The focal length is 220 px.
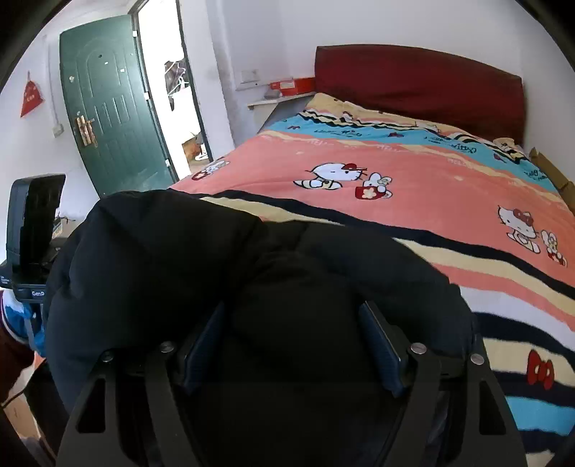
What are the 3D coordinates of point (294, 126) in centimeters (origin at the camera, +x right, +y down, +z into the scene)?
(0.8, -62.9, 106.3)

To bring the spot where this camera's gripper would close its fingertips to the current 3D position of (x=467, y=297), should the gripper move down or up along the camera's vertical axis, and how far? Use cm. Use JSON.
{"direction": "down", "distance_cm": 4.4}

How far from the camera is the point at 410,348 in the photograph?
0.236ft

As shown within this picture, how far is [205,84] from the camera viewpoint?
1.02 metres

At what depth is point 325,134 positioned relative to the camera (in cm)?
91.7

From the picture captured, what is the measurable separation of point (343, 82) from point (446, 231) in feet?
4.25

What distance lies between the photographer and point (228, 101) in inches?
42.92

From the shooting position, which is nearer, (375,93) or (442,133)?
(442,133)

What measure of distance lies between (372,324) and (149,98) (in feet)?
7.58

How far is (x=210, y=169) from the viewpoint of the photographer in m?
0.73

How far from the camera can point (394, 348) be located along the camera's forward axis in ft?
0.24

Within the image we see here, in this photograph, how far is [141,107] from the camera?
133.5cm

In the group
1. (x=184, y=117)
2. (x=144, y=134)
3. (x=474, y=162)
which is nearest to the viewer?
(x=474, y=162)

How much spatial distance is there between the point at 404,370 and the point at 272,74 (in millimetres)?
1742

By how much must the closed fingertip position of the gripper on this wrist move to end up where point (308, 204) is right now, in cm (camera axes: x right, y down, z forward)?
(3.5, -12.6, 35.6)

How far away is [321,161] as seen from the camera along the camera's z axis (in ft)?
2.16

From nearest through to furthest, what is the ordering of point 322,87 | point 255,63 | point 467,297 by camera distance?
point 467,297 → point 255,63 → point 322,87

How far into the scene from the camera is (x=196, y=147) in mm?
2599

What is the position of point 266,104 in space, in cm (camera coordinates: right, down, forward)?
(-16.5, -88.6, 119.5)

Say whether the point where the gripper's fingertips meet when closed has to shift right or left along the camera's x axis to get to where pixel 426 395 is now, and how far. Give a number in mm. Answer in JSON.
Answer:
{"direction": "right", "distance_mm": 40}

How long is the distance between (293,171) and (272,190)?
0.12 metres

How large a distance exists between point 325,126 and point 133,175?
5.401 feet

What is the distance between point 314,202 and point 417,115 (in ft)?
3.74

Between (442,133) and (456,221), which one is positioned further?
(442,133)

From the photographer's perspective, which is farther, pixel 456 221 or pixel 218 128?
pixel 218 128

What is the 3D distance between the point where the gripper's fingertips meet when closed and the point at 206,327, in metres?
0.06

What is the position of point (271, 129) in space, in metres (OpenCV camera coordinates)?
(-0.112, -0.605, 1.046)
